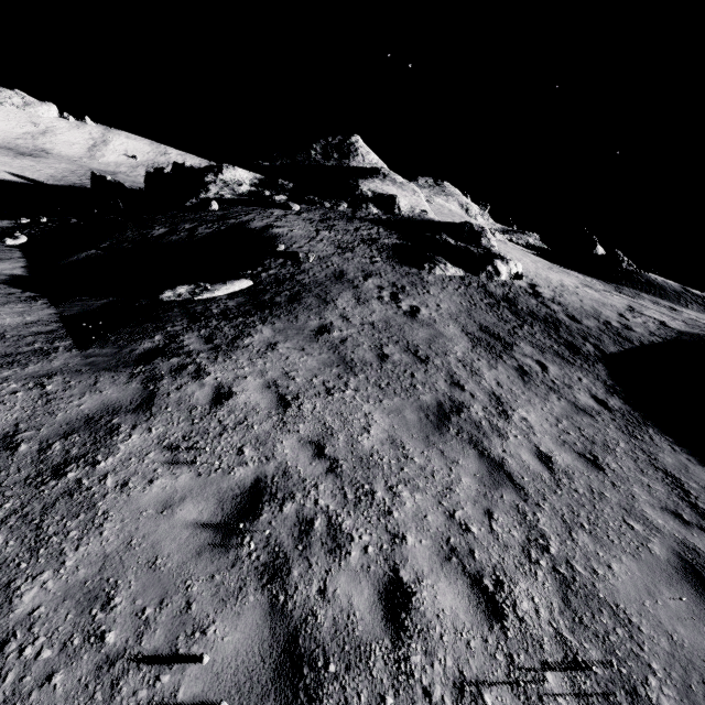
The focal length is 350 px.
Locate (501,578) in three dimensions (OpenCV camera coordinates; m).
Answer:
(1.72, 2.61, 4.07)

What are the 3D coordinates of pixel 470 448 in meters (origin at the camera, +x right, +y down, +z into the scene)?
(2.08, 1.69, 6.18)

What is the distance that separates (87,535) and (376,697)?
3116mm

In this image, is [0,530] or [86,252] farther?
[86,252]

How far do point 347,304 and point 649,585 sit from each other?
9.47 metres

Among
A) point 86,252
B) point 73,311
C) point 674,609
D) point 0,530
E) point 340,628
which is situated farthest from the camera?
point 86,252

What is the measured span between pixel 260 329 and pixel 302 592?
6.64 metres

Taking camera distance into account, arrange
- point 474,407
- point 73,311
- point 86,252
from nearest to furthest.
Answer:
point 474,407 → point 73,311 → point 86,252

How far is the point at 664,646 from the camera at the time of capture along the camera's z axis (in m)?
3.72

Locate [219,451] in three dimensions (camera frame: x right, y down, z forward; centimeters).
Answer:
(-187, 139, 495)

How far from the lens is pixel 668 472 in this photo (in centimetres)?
676

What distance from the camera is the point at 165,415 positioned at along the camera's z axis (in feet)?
17.7

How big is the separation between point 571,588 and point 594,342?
11.9m

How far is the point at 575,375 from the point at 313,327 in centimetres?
781

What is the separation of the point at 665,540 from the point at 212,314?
10.1 m

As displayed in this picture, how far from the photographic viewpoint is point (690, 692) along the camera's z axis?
3.38 metres

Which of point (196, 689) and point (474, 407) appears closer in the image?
point (196, 689)

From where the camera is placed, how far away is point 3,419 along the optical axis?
474cm

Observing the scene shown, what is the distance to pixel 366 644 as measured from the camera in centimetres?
318

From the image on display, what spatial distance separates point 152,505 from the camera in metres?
3.99

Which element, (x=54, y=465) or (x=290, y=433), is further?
(x=290, y=433)

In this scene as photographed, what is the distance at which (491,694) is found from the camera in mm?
3068

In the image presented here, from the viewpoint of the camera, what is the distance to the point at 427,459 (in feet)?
18.8
